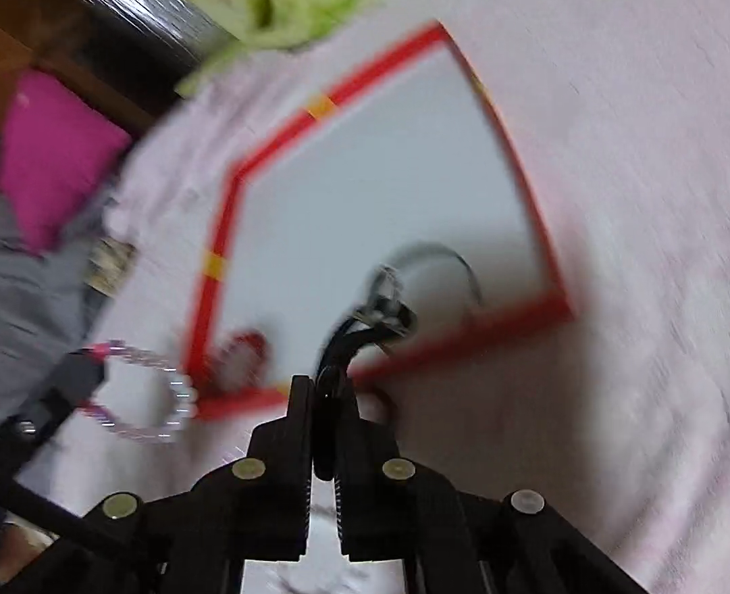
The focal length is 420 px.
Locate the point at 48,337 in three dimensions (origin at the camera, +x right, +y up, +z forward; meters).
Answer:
(-0.648, -0.093, 0.675)

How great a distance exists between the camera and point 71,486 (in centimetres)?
43.7

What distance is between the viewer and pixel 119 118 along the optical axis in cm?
79.4

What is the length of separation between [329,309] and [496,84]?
197 millimetres

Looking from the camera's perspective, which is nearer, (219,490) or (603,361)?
(219,490)

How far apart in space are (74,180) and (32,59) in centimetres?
36.0

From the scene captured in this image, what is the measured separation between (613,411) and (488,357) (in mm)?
63

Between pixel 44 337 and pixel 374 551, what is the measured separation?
35.13 inches

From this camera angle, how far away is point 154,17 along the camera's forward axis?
2.589ft

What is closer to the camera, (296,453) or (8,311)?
(296,453)

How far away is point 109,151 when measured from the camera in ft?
2.354

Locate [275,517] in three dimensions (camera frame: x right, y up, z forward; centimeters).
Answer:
(-1.7, -4.5, 7.5)

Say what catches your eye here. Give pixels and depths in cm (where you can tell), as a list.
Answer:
- thin metal bangle (437,255)
- tray (323,105): 35.2 cm

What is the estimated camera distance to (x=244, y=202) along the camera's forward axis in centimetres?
41.4

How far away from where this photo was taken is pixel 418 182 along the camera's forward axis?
0.257 metres

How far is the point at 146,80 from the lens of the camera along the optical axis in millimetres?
878

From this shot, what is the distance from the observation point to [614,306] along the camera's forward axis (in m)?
0.155

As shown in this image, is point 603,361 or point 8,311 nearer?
point 603,361
